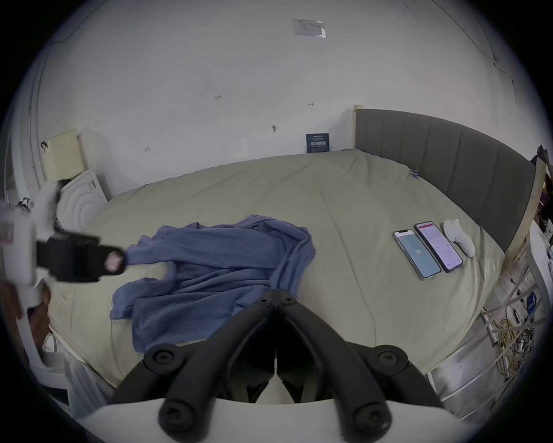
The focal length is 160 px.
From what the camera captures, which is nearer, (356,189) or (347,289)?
(347,289)

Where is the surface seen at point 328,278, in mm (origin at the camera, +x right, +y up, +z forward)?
(93, -102, 273)

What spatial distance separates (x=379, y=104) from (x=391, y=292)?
1413 mm

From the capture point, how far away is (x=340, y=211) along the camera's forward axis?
424 mm

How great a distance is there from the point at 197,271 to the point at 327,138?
46.49 inches

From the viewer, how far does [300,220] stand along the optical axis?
1.364ft

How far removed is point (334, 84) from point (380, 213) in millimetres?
1047

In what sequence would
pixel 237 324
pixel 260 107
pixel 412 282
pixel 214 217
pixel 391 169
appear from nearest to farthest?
pixel 237 324 < pixel 412 282 < pixel 214 217 < pixel 391 169 < pixel 260 107

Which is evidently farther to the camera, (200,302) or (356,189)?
(356,189)

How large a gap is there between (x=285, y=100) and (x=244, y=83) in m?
0.298

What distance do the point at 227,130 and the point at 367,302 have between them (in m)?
1.164

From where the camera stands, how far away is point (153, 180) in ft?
3.482

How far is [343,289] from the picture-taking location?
252mm

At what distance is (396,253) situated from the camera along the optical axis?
11.37 inches

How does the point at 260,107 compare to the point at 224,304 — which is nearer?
the point at 224,304

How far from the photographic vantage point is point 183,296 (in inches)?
9.37

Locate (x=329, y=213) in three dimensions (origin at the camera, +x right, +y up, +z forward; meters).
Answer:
(0.141, 0.023, 0.424)

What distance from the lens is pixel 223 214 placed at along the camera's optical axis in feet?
1.563

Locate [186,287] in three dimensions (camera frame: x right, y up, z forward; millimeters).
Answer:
(-170, -125, 261)

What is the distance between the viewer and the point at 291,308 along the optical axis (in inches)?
3.24

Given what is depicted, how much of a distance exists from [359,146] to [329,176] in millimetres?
601

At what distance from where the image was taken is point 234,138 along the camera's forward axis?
1007 mm

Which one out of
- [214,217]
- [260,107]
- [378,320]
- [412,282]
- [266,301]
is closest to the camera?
[266,301]
